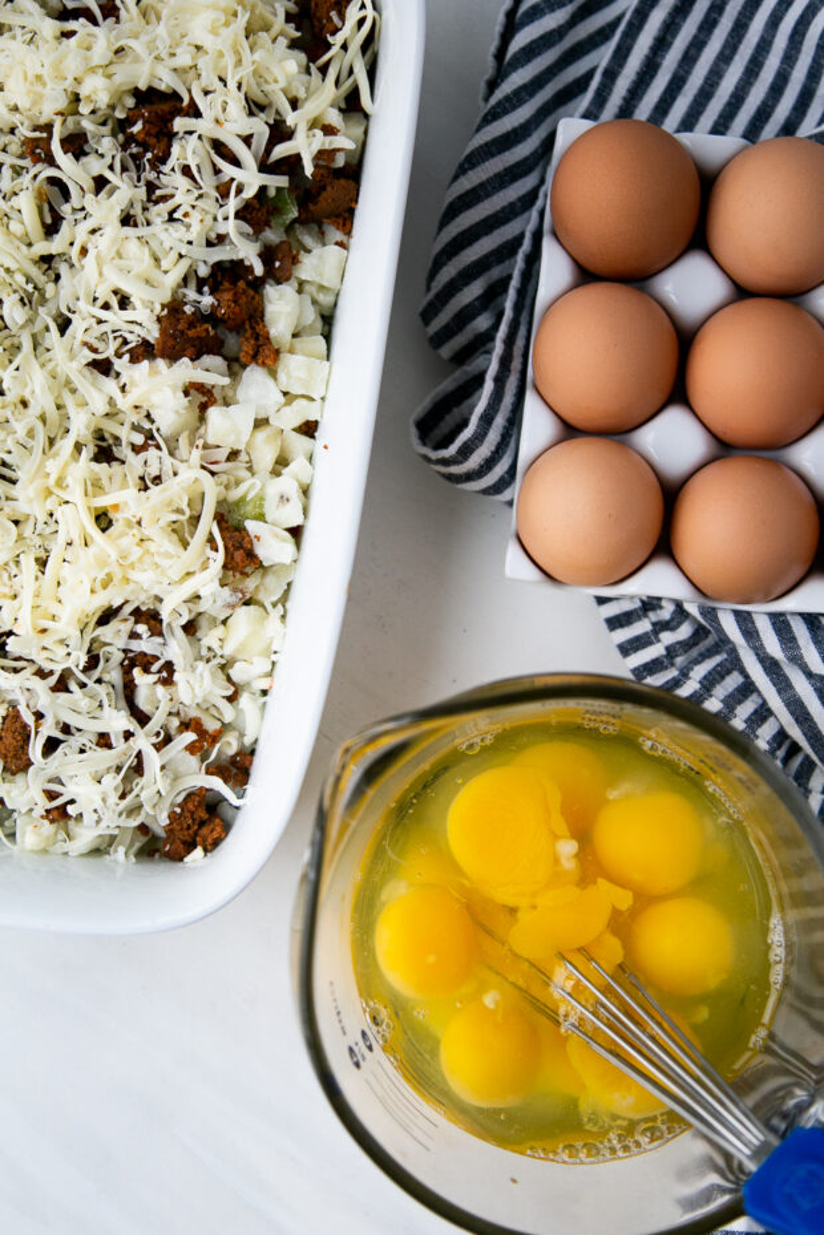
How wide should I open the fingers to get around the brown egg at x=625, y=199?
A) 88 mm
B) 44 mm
B)
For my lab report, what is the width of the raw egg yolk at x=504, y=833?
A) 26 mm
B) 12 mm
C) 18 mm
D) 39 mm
D)
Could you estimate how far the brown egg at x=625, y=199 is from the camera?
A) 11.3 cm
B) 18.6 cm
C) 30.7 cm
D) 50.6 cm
D)
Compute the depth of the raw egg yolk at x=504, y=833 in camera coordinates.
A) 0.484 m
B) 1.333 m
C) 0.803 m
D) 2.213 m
A)
